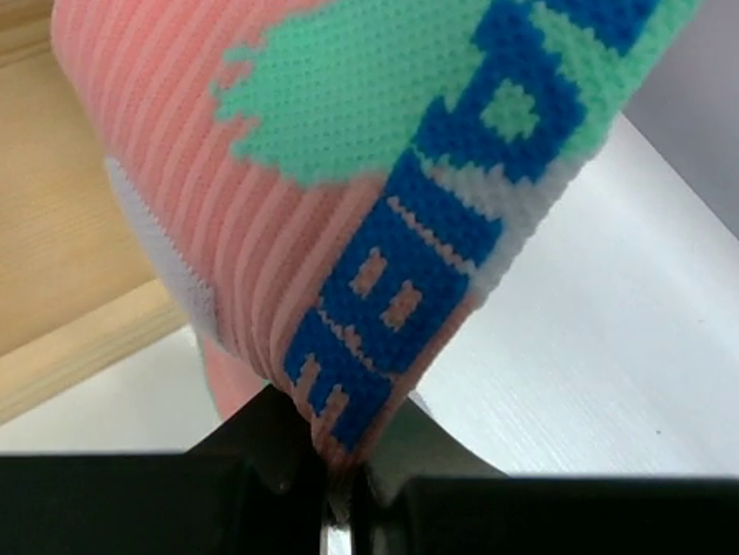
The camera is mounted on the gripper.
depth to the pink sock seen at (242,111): 9 centimetres
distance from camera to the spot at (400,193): 7 centimetres
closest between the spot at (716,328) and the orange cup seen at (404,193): no orange cup in view
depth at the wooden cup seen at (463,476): no wooden cup visible
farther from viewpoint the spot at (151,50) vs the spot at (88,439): the spot at (88,439)
